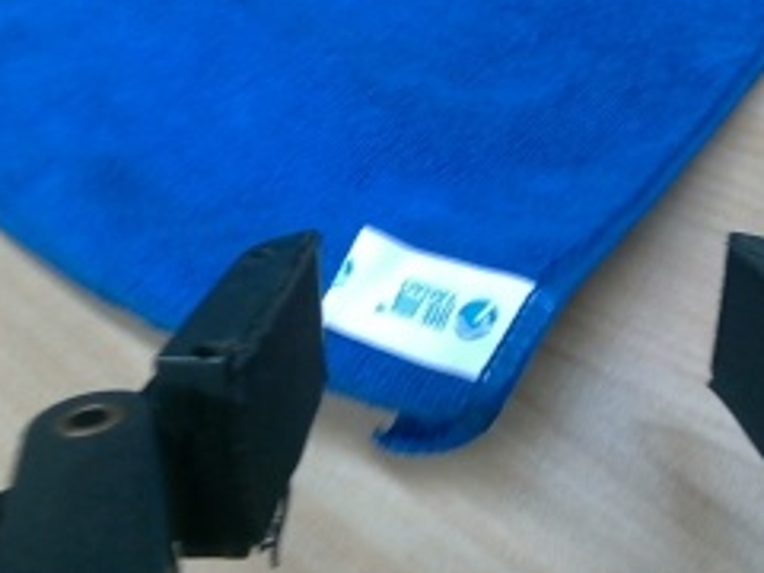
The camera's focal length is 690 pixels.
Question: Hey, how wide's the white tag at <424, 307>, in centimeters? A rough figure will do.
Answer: 2cm.

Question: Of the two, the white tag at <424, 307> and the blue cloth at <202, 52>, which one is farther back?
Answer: The blue cloth.

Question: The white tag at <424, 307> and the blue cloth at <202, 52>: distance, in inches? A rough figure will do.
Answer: 5in.

